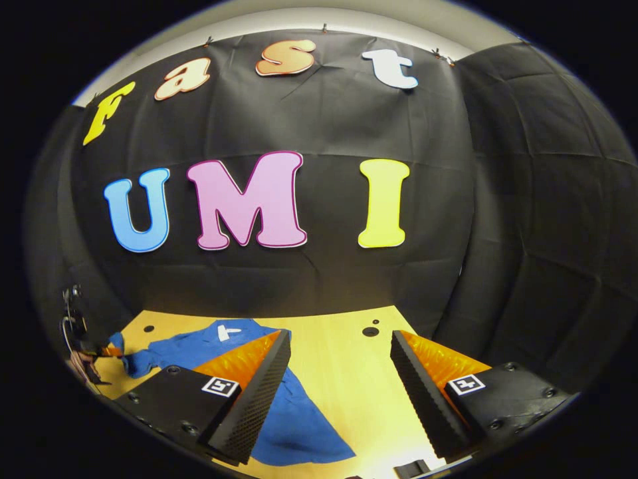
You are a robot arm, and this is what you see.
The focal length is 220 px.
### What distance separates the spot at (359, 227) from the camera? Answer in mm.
634 mm

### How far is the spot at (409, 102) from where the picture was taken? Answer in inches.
21.9 in

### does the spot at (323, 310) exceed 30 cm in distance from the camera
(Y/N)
Y

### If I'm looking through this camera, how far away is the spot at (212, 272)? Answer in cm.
65.2 cm

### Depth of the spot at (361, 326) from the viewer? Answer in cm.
63.4 cm

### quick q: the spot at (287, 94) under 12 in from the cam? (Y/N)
N

